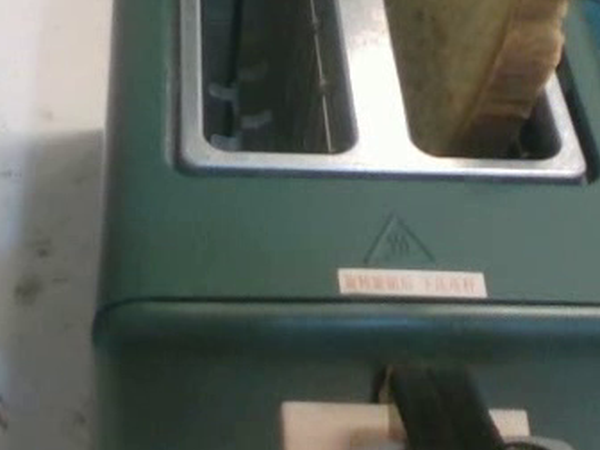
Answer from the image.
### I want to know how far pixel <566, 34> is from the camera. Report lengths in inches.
11 in

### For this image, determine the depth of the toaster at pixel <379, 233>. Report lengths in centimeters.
23 cm

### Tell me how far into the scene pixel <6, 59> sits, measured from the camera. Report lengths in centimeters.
48 cm

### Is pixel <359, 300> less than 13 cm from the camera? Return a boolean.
False

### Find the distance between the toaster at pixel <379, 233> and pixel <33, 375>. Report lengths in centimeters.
19 cm

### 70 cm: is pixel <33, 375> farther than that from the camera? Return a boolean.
False

